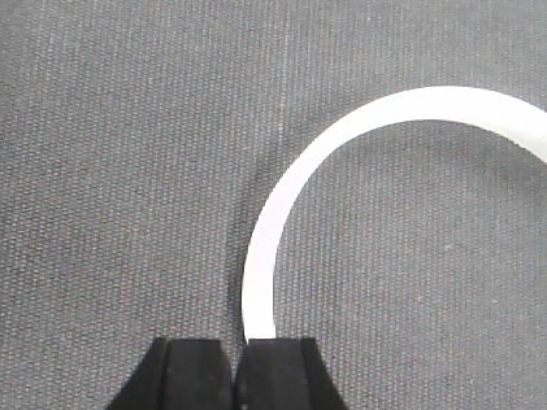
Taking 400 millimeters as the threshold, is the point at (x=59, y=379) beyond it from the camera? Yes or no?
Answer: No
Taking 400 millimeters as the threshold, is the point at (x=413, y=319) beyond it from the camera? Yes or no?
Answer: No
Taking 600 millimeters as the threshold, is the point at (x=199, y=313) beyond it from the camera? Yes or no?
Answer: No
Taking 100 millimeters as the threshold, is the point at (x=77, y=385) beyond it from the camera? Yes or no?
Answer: Yes
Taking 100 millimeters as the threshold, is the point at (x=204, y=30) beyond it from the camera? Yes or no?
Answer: Yes
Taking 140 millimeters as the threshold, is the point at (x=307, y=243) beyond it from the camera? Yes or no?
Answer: Yes
